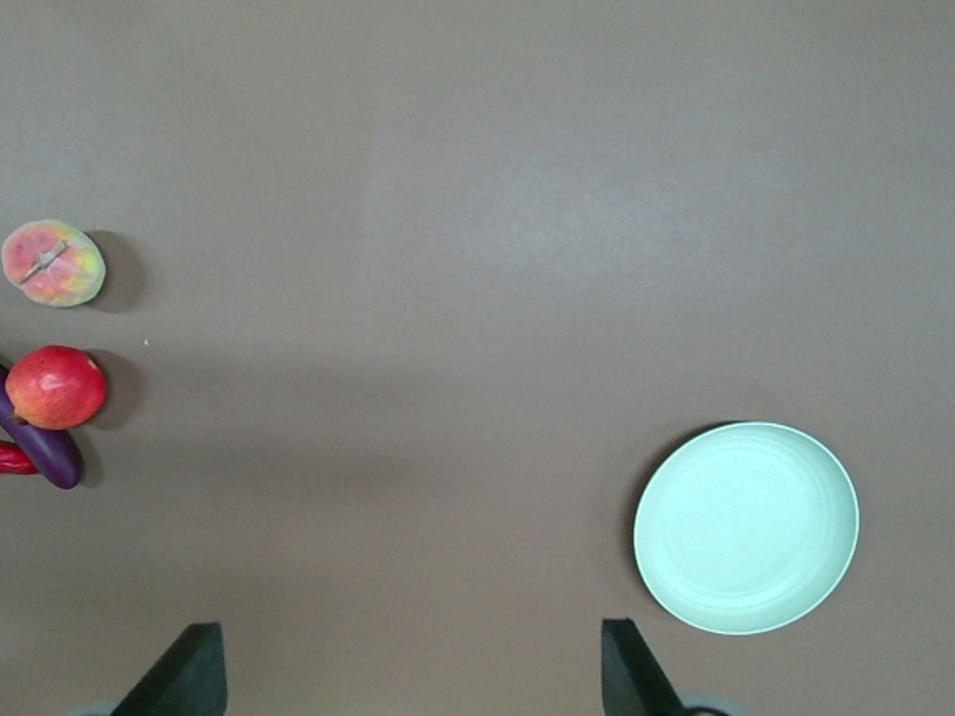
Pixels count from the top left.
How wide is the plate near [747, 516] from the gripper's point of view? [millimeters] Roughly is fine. 228 mm
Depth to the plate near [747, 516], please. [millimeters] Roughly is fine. 657 mm
